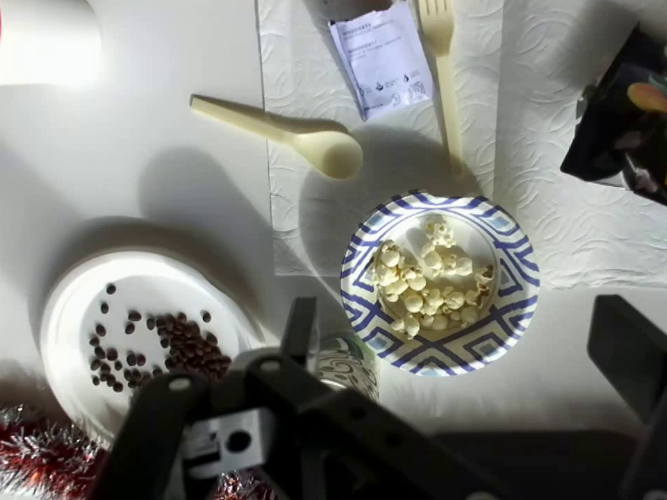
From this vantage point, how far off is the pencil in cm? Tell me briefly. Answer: I can't tell, because I don't see any pencil.
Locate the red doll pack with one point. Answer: I can't find the red doll pack in this picture.
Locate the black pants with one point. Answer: I can't spot any black pants.
Between the pale yellow fork and the spot at column 47, row 344, which is nearer the lens? Answer in a sentence. Answer: Weighing the spot at column 47, row 344 against the pale yellow fork for camera distance, the nearer is the pale yellow fork.
